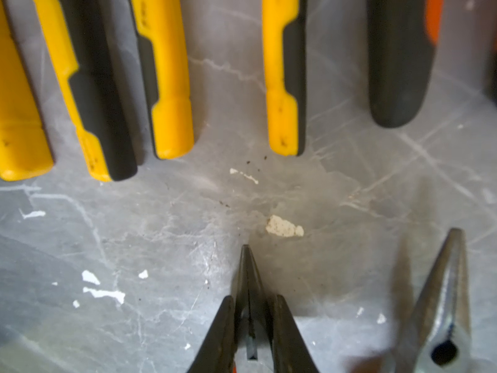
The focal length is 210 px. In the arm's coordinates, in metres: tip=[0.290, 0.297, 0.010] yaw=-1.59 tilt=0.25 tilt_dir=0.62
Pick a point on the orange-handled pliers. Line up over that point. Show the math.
Orange-handled pliers: at (246, 268)
Spot straight below the gripper: (250, 307)
Gap right in the image ≈ -0.001 m
Gap up in the image ≈ 0.020 m
Image right, in the arm's axes = (cos(yaw), sin(yaw)) = (cos(-1.59), sin(-1.59)) = (-0.019, -1.000)
Image up, in the arm's axes = (-sin(yaw), cos(yaw)) = (1.000, -0.019)
Move = gap right · image right + gap up · image up = -0.001 · (-0.019, -1.000) + 0.020 · (1.000, -0.019) = (0.020, 0.001) m
Target = tip + move = (0.290, 0.297) + (0.020, 0.001) = (0.310, 0.298) m
Length of the move = √(0.020² + 0.001²) = 0.02002 m
Lined up already (within 0.02 m)? 0.02002 ≥ 0.02, so no
